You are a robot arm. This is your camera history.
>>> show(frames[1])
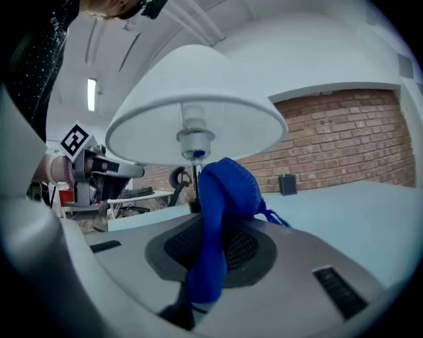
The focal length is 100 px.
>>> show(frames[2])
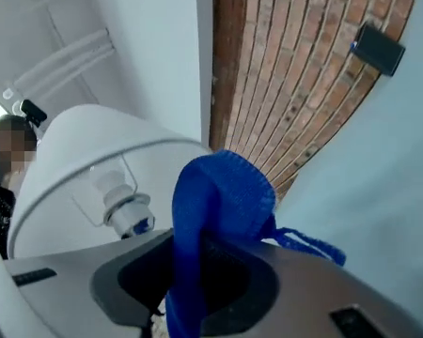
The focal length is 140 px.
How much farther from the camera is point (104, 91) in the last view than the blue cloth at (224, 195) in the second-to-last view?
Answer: 148.2 centimetres
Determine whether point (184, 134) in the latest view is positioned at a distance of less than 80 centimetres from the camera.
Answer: Nope
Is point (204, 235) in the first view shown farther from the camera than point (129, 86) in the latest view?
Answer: Nope
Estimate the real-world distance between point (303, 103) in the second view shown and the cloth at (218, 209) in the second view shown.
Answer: ~66.3 centimetres
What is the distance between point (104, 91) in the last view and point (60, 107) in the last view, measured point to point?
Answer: ~73.7 centimetres
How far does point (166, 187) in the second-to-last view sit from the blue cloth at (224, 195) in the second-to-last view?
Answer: ~158.3 centimetres
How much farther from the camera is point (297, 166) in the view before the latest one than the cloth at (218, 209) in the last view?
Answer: 46.7 centimetres
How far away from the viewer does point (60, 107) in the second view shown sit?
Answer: ~126.3 centimetres
